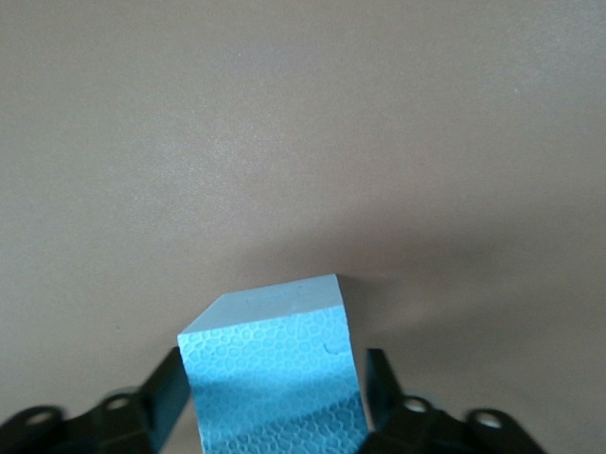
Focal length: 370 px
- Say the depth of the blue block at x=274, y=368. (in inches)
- 5in
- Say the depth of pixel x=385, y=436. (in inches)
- 4in
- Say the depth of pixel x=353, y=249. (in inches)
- 7in
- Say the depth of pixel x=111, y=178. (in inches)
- 7in
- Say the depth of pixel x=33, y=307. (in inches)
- 7in
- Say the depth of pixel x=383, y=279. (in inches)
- 7in
